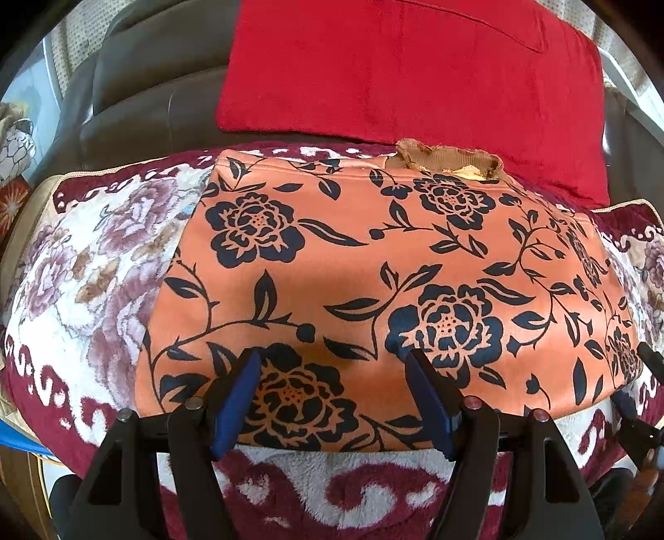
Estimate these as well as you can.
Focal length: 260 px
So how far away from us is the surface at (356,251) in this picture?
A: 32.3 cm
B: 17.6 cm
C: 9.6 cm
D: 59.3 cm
B
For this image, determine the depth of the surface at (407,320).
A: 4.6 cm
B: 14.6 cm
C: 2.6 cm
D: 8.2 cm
B
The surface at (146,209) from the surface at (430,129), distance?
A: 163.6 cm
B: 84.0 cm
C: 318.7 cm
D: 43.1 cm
D
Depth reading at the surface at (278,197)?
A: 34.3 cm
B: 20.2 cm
B
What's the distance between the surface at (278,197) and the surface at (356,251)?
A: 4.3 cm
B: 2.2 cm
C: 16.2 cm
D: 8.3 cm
D
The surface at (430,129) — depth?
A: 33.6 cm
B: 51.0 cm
A
